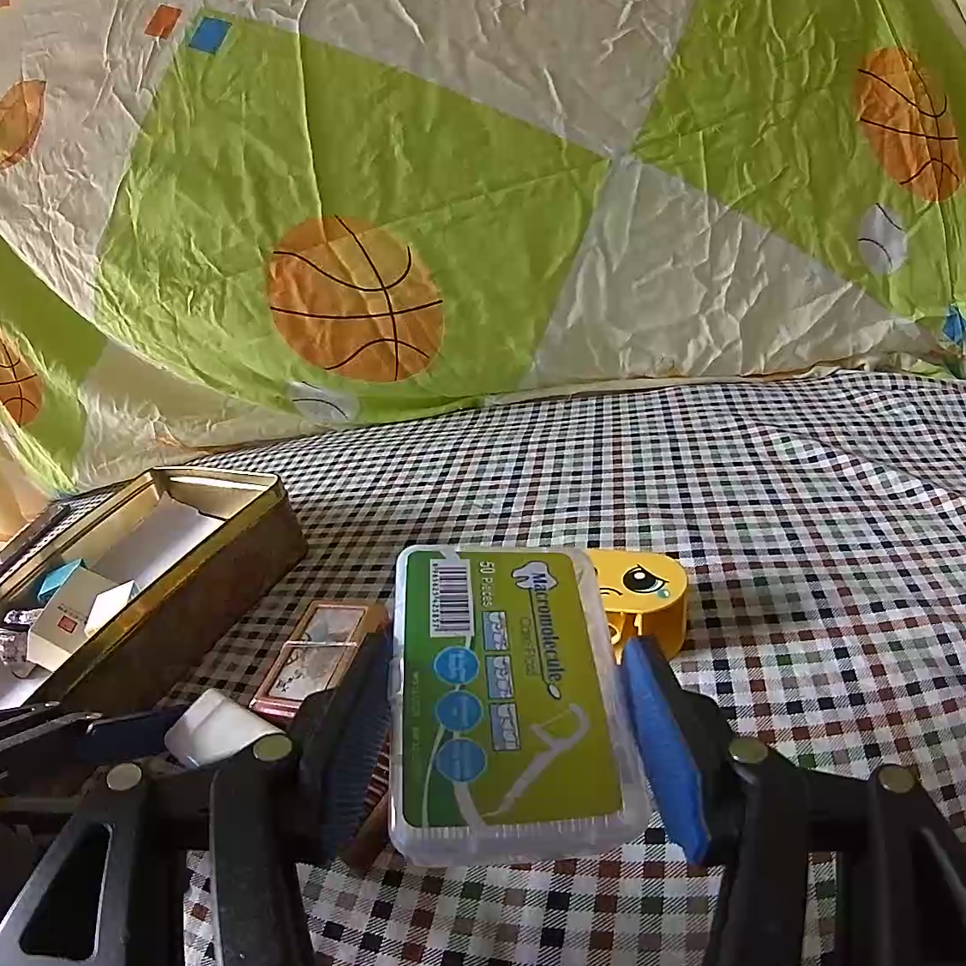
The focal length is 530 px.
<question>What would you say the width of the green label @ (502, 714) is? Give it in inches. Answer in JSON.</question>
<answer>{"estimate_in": 1.6}</answer>
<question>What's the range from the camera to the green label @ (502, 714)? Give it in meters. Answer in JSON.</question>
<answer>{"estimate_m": 0.100}</answer>
